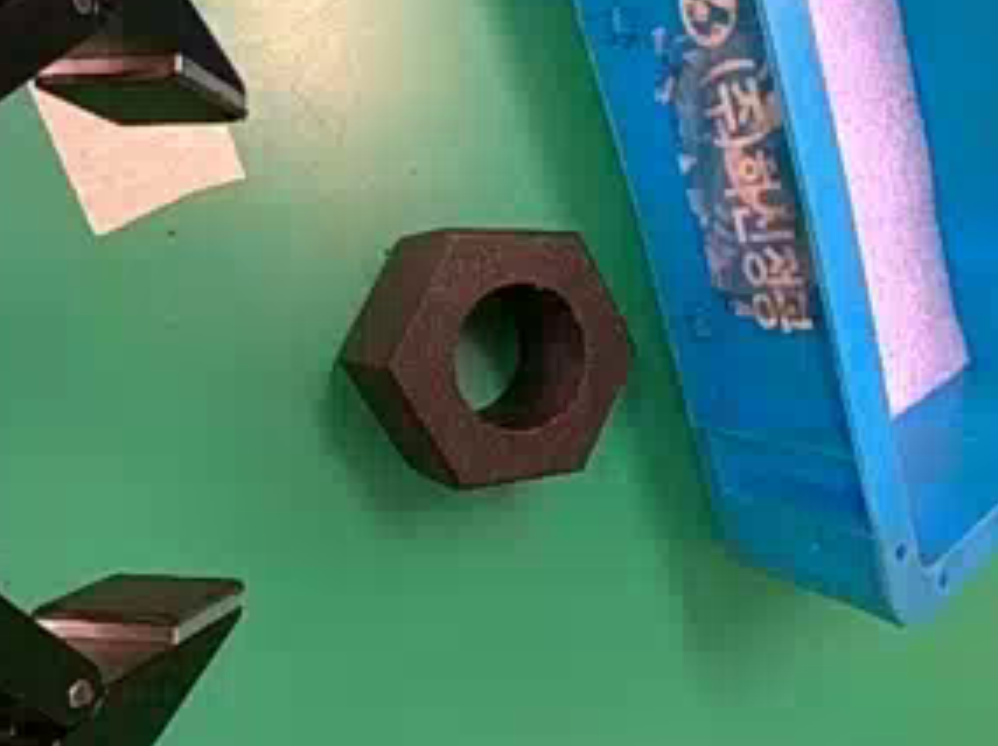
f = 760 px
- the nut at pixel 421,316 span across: 10 centimeters.
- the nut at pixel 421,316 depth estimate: 24 centimeters.
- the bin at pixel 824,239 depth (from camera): 26 centimeters.
